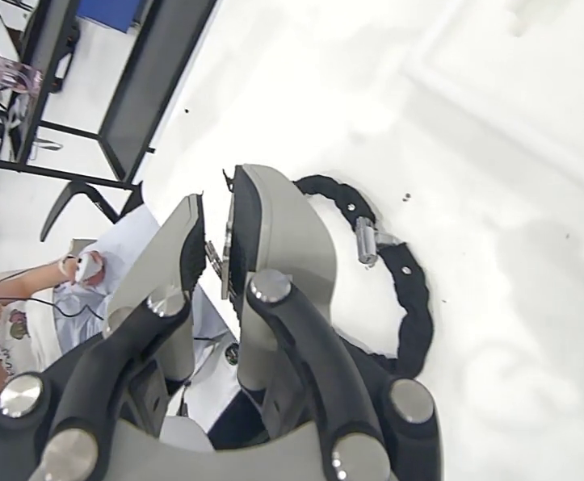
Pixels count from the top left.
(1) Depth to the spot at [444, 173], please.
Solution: The spot at [444, 173] has a depth from the camera of 39.1 cm.
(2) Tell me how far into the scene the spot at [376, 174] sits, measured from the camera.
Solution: From the lens, the spot at [376, 174] is about 43.4 cm away.
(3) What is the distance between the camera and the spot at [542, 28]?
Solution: The spot at [542, 28] lies at roughly 31.5 cm from the camera.
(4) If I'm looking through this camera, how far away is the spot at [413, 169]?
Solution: The distance from the camera to the spot at [413, 169] is 41.0 cm.
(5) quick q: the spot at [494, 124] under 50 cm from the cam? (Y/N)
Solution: Y
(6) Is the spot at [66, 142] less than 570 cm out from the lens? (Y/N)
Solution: Y
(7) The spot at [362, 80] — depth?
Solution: The distance between the lens and the spot at [362, 80] is 44.9 cm.
